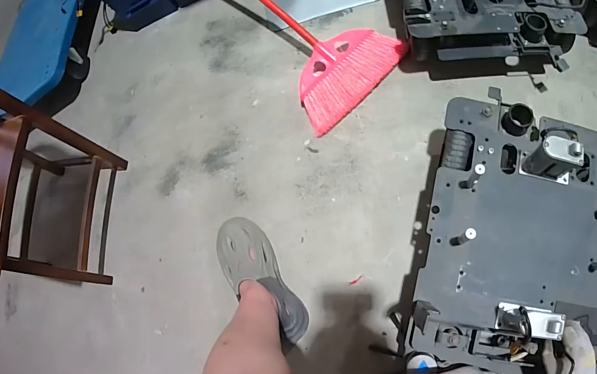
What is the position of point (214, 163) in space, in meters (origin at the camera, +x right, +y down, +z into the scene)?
(-0.214, -0.062, 0.936)

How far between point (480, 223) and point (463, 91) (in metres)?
0.388

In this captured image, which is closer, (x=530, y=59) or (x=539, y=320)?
(x=539, y=320)

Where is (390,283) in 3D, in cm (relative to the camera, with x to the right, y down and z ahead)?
(19.1, 20.1, 74.6)

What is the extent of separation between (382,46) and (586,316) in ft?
2.424

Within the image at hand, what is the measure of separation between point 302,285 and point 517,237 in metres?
0.464

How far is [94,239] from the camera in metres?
1.011

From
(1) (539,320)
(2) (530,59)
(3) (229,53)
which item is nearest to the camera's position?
(1) (539,320)

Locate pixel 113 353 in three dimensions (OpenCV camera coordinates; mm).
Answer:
(-535, 431, 868)

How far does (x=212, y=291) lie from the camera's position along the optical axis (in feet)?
2.794

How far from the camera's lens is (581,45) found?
73.8cm

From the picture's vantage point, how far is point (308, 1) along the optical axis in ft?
3.130

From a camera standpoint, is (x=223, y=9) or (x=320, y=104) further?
(x=223, y=9)

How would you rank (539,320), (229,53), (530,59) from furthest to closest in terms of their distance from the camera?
1. (229,53)
2. (530,59)
3. (539,320)

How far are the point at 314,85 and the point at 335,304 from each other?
0.501 meters

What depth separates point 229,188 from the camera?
2.959 ft

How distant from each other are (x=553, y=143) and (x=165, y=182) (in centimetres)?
89.7

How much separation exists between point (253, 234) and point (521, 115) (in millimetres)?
598

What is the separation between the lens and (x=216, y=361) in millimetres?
437

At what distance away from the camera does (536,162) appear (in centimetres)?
56.2

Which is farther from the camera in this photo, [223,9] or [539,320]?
[223,9]

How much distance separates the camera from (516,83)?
0.776 metres

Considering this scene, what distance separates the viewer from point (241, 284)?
2.401 feet
